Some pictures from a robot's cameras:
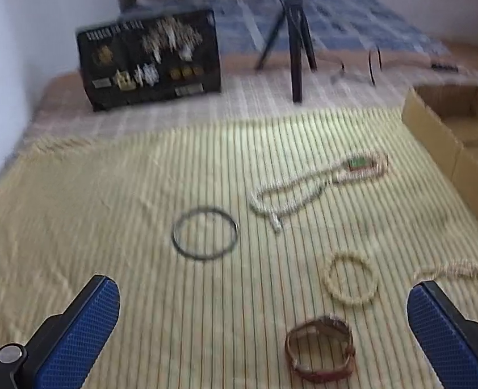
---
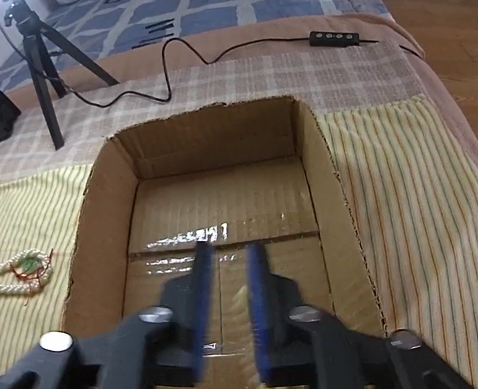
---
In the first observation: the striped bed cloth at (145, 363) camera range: 0.276 m
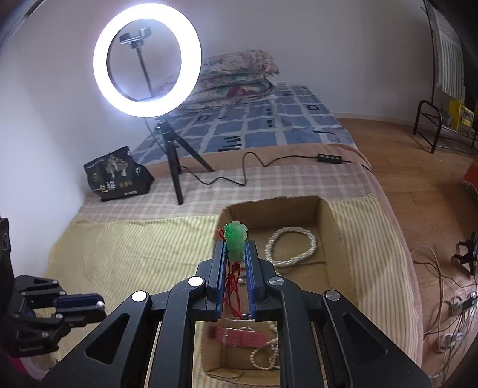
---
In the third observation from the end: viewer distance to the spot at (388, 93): 0.581 m
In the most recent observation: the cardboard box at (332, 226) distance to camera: 0.241 m
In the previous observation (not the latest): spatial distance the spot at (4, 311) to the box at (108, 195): 0.170 m
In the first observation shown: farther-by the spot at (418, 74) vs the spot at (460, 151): 0.276 m
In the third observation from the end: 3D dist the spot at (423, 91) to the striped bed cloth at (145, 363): 0.528 m
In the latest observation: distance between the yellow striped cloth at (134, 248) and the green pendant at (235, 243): 0.333 m
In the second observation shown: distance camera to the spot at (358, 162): 0.275 m
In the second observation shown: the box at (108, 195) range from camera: 0.253 m
